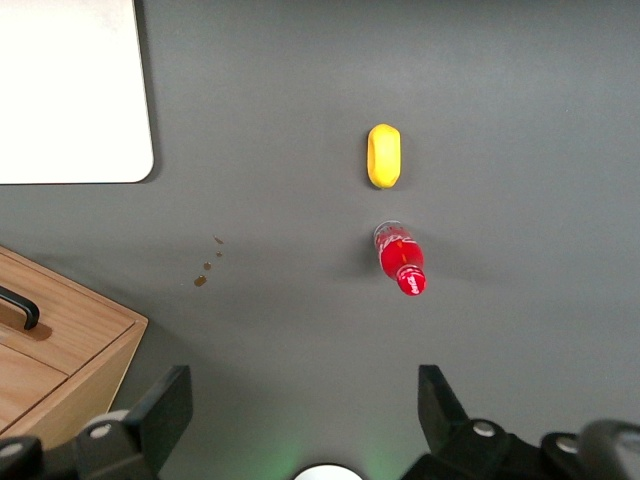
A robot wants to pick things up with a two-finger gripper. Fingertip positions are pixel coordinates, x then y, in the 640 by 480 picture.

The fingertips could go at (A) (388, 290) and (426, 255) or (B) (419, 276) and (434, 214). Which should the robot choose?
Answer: A

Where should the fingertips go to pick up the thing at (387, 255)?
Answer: [[383, 292], [428, 250]]

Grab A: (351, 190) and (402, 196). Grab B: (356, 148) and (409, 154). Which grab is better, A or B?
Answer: B

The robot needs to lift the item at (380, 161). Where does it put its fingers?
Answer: [[360, 156], [405, 156]]

